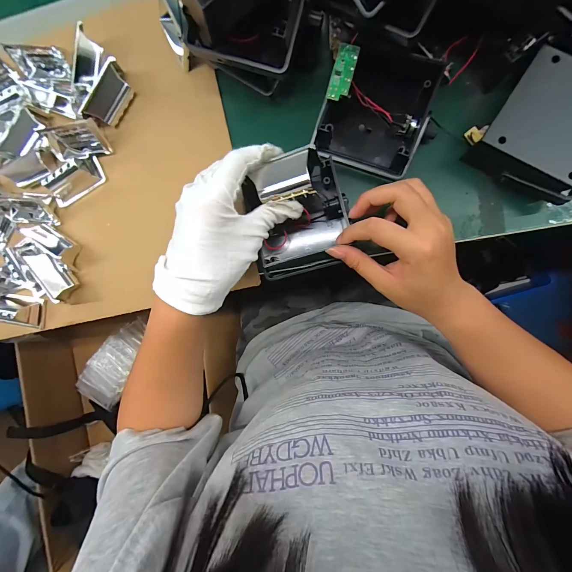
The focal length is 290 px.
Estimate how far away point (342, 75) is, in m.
0.241
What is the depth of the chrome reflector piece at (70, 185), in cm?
31.6
